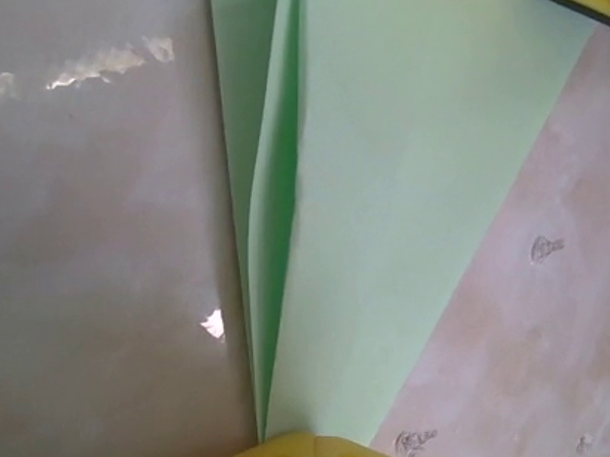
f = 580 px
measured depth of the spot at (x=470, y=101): 4 in
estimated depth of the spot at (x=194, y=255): 3 in
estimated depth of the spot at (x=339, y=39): 3 in
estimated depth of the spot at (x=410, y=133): 4 in
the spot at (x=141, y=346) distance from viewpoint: 3 in
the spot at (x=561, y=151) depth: 5 in
